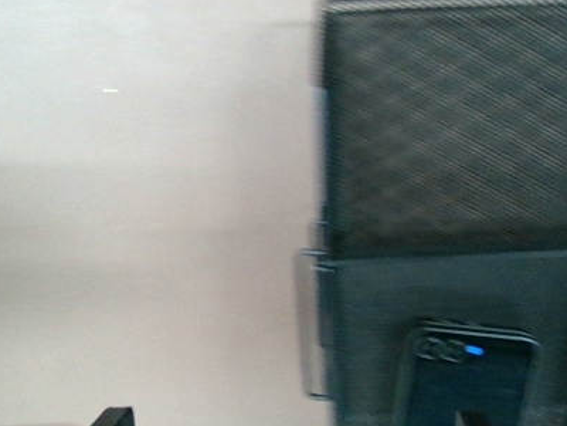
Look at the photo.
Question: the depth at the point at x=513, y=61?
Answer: 15.1 in

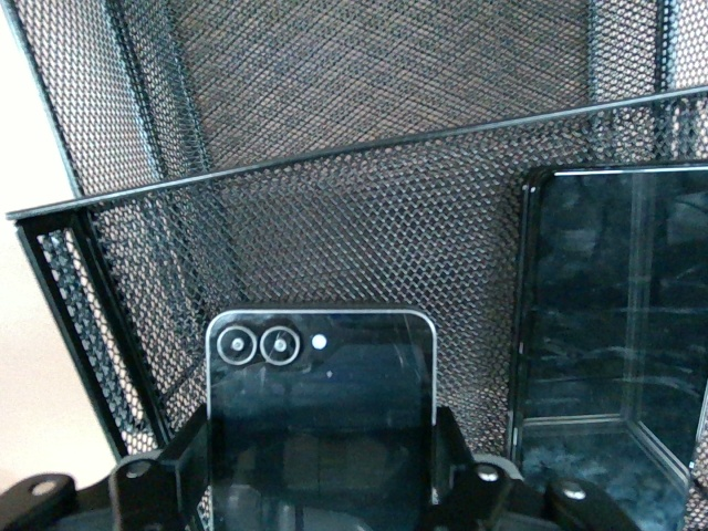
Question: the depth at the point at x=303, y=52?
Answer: 9.8 in

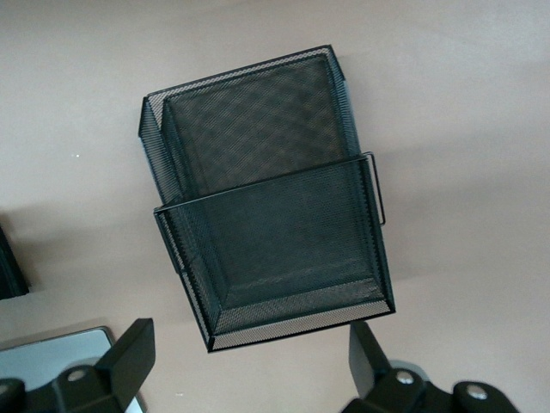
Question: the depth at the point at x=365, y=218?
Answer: 17.3 in

